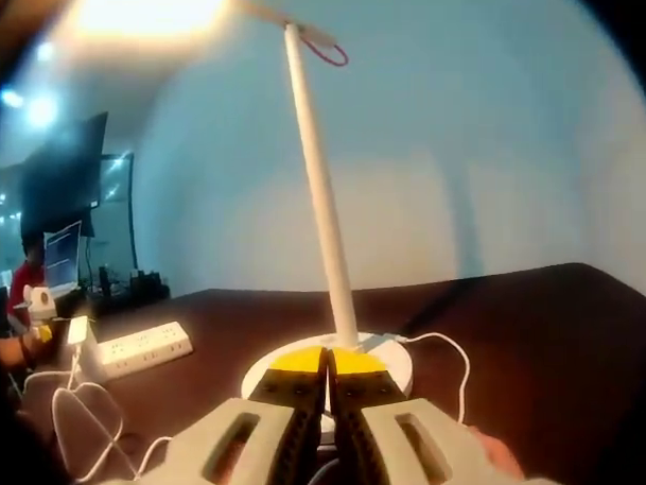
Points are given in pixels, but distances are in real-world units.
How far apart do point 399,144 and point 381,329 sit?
35.2 centimetres

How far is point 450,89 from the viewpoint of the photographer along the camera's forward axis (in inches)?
12.86

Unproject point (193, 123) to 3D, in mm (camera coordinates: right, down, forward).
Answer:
(-649, -597, 878)

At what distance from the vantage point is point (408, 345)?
0.199 meters

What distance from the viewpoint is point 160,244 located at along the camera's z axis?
4.104 ft

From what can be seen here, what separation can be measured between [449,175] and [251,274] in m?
0.614

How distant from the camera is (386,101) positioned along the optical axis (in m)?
0.405

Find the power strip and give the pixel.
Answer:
[143,348]

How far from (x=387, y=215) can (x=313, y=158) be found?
0.987 ft

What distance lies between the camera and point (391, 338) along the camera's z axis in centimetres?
20.4

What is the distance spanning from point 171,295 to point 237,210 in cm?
103.5

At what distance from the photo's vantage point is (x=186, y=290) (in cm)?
105.5

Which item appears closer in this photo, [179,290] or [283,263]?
[283,263]

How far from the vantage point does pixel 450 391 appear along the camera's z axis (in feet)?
0.380

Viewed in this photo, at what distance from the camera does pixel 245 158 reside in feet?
2.153

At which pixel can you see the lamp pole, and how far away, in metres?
[320,201], 0.179 metres

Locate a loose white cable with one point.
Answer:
(56, 418)

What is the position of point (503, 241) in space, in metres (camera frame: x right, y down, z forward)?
(0.335, -0.003, 0.321)

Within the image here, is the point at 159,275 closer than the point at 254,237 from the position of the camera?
No

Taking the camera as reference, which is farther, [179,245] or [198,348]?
[179,245]
